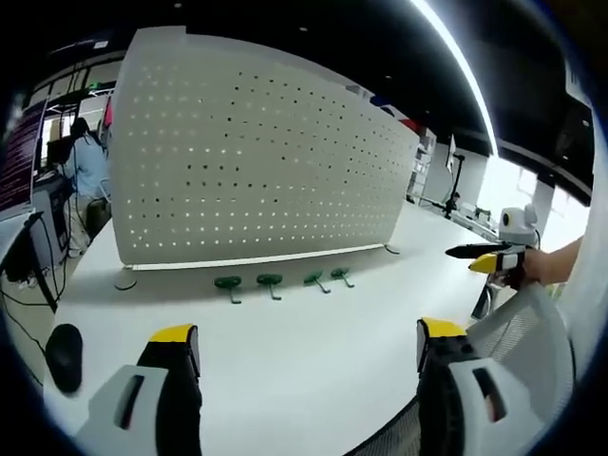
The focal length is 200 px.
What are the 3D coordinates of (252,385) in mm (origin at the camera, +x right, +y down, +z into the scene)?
(-58, 165, 164)

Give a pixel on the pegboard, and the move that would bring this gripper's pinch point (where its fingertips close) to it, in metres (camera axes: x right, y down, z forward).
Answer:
[256,161], offset (-0.078, -0.164, 0.183)

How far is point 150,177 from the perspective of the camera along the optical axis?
0.737 ft

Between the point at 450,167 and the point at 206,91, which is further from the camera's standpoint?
the point at 450,167

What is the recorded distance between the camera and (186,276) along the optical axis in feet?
0.973

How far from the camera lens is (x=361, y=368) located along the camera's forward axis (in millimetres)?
209

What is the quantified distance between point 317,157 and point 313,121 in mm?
70

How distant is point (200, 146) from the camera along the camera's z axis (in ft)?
0.818

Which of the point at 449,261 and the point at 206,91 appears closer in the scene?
the point at 206,91

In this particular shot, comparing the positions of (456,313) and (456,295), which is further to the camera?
(456,295)

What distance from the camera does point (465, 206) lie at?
112.92 inches

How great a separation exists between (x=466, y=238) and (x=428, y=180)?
420.7 cm

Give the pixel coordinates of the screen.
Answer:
[17, 142]

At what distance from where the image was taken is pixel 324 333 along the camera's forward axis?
259 millimetres

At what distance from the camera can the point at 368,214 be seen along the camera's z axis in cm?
50.7

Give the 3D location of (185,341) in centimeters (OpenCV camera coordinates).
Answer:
(-6.0, 5.4, 7.5)

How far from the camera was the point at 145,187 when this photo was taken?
0.226 metres

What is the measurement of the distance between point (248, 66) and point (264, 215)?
26.2cm

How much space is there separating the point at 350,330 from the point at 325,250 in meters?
0.234
